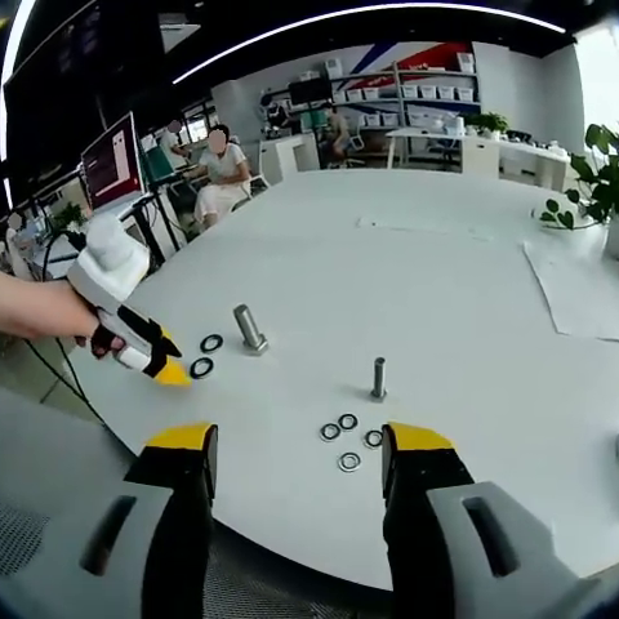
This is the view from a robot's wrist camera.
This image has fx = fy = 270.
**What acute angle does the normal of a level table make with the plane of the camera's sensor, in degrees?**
40

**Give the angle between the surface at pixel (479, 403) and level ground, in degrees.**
0

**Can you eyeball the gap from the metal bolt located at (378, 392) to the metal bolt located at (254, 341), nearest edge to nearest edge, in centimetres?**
14.4

